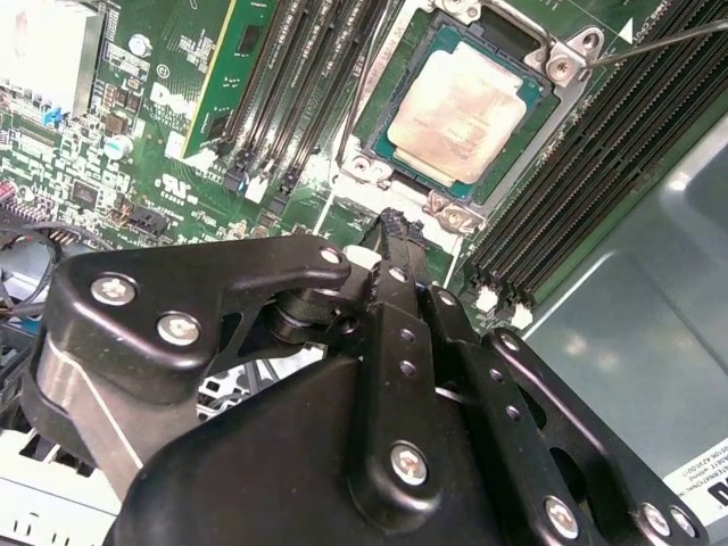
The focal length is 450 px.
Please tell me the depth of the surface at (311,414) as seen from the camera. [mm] about 71 millimetres
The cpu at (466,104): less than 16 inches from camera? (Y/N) Y
